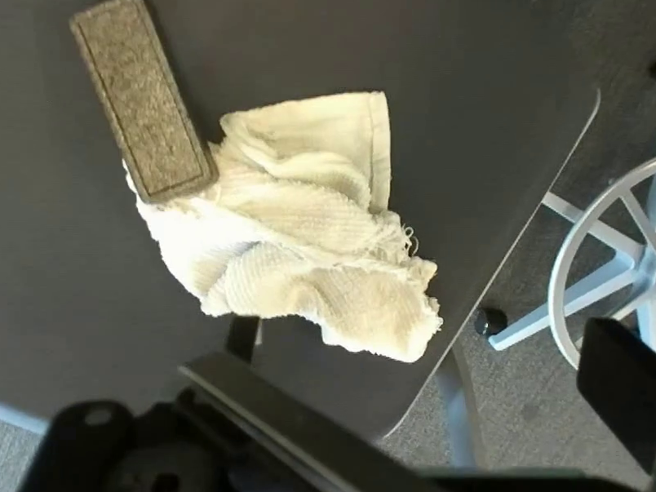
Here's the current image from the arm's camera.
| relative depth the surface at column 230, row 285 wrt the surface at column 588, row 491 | 373 mm |
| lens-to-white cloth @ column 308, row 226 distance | 445 mm |
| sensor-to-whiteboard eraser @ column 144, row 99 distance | 398 mm |
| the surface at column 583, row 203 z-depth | 1315 mm |
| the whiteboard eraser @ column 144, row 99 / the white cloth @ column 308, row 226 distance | 144 mm |
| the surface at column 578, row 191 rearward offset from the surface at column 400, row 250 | 837 mm |
